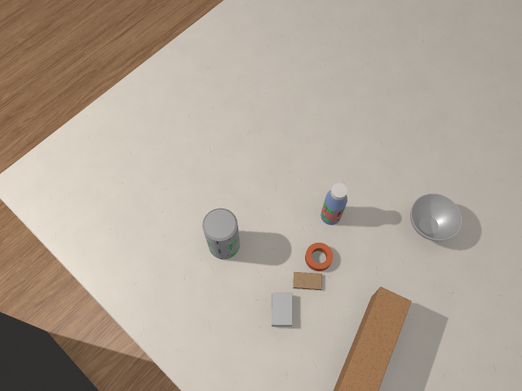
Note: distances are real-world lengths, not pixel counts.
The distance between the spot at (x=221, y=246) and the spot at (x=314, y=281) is 20.4cm.
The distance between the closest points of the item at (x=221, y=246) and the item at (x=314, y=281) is 12.2cm.
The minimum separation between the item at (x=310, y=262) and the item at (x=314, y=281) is 0.6cm.
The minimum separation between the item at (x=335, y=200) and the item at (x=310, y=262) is 5.1cm.
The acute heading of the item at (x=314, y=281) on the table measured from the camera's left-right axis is 4 deg.
